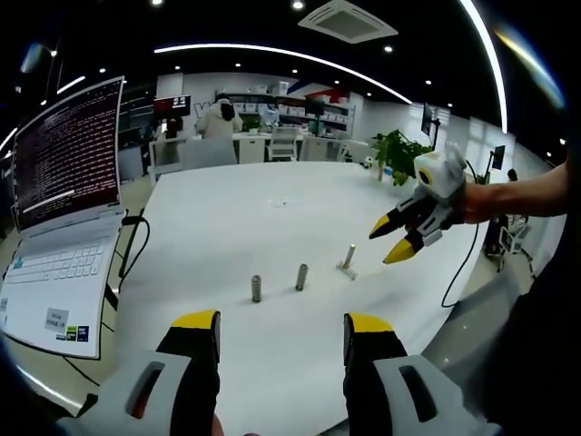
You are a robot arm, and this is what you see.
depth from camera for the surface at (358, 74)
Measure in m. 3.476 m
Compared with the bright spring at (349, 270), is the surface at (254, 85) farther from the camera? yes
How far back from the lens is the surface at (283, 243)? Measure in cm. 46.3 cm
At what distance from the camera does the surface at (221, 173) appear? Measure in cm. 94.4 cm
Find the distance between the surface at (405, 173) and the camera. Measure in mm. 775 mm
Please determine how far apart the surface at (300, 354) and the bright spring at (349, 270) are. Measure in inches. 8.7 in
